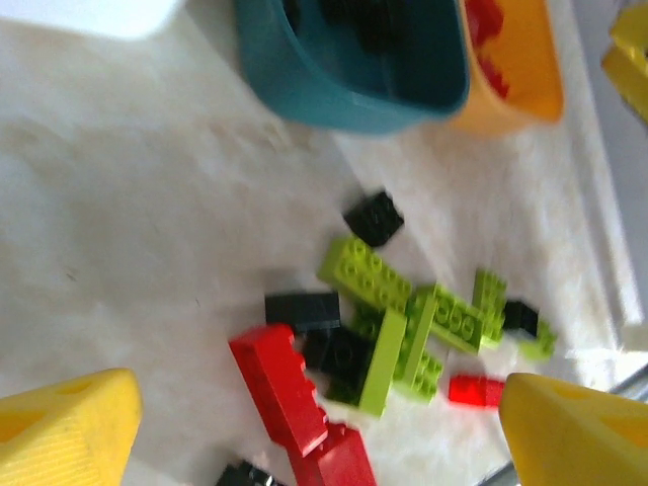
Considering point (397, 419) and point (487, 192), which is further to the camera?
point (487, 192)

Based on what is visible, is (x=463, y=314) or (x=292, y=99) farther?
(x=463, y=314)

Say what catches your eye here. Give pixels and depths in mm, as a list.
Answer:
- teal tub (344, 91): 210 mm

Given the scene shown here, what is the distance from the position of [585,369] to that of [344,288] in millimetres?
372

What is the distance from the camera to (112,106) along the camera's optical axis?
20.4cm

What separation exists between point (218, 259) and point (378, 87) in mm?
198

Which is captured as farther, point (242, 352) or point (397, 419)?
point (397, 419)

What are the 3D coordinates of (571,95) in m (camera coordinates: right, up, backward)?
(0.371, 0.220, -0.575)

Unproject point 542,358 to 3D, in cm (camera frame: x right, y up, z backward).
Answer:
(21.5, -10.7, -37.7)

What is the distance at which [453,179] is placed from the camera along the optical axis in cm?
36.7

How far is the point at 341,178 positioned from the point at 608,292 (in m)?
0.458

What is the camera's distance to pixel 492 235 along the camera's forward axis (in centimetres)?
39.0

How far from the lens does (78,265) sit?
183 mm

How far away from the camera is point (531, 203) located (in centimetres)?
44.7

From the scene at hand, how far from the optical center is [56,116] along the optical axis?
0.617ft

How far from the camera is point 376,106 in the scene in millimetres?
226

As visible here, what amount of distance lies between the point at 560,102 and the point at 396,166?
195 millimetres

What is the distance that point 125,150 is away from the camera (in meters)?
0.204
